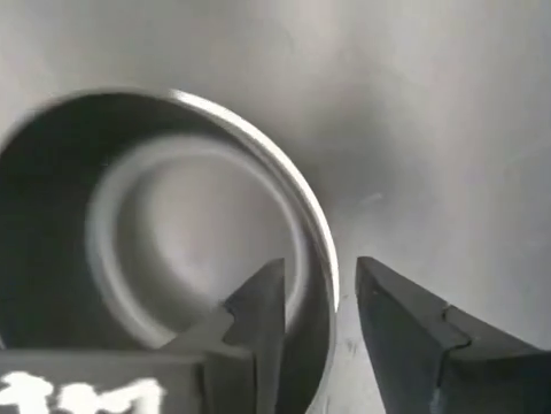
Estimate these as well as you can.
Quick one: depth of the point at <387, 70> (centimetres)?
18.8
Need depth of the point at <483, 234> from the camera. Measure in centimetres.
20.1
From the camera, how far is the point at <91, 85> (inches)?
8.1
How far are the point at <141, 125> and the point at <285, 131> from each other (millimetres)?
73
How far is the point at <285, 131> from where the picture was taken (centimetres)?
20.0
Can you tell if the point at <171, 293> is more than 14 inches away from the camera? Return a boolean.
false
